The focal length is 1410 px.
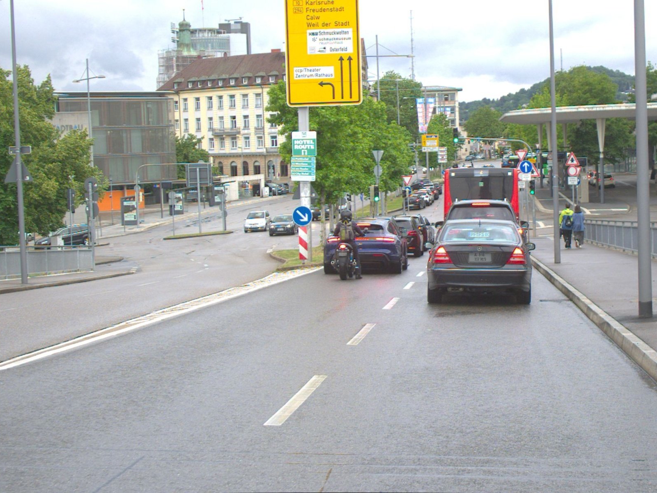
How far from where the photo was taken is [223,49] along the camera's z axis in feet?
140

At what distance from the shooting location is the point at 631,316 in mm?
18127

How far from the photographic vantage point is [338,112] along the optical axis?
52044mm

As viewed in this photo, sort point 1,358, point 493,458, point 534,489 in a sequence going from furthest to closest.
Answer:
point 1,358, point 493,458, point 534,489

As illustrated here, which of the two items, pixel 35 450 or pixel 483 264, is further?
pixel 483 264

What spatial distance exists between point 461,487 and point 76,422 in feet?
11.0

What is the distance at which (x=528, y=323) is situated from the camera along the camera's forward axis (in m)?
18.9

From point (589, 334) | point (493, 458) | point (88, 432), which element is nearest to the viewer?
point (493, 458)

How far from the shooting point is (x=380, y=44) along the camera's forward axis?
42.9 meters

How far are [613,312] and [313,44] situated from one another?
25295 millimetres

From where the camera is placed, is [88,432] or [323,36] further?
[323,36]

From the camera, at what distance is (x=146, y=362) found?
13870 millimetres

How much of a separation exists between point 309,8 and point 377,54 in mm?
2495

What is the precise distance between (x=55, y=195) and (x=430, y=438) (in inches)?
2570

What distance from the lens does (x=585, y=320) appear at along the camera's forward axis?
19.4 m

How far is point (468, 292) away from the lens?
22.9 metres

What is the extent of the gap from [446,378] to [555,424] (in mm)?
2696

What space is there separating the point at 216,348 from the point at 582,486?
8.09 m

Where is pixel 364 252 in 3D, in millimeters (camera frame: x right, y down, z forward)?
(828, 138, 32255)

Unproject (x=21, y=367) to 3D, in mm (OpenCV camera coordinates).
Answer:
(-2906, 1143, 13356)

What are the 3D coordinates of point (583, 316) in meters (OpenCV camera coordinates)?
(3.70, 1.01, 20.40)

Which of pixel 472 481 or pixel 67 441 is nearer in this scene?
pixel 472 481

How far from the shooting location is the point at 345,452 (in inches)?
348
